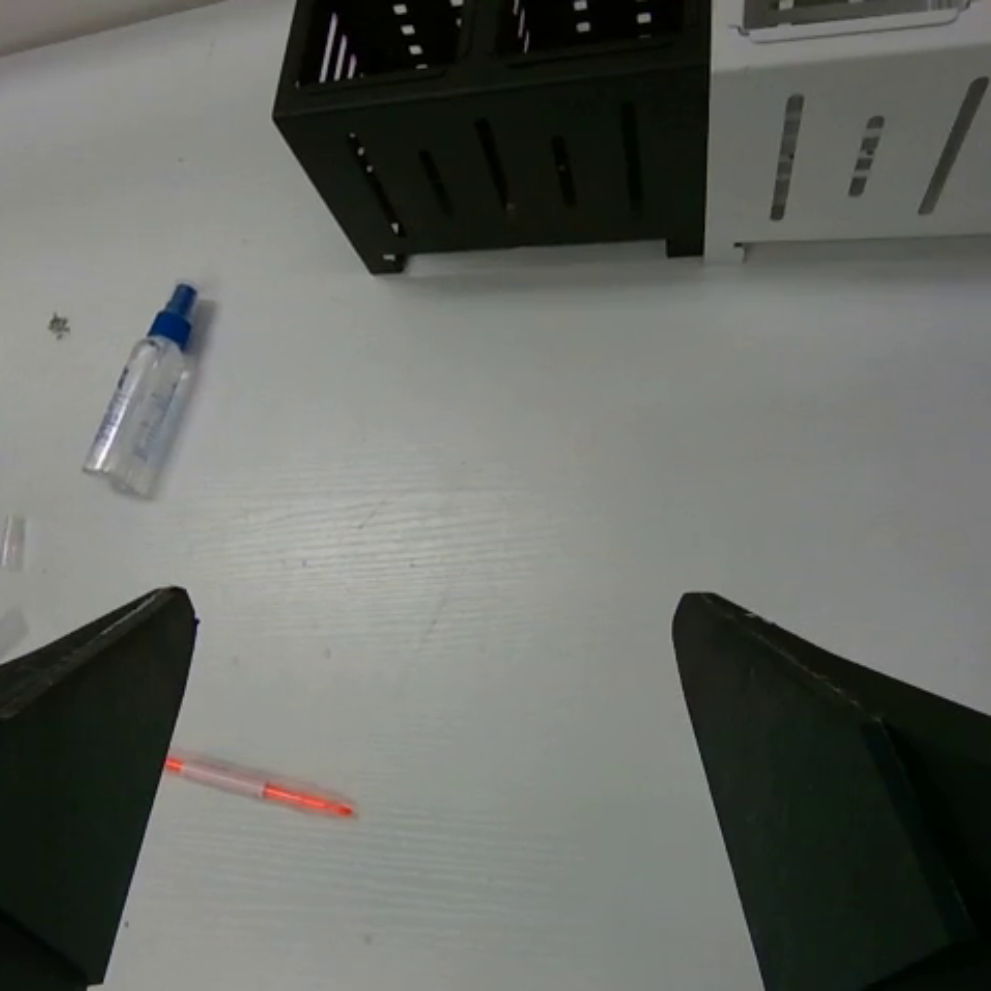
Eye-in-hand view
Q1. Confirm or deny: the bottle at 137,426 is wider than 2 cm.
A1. yes

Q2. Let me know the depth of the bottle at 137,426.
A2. ~46.8 cm

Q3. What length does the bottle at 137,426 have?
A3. ~12.9 cm

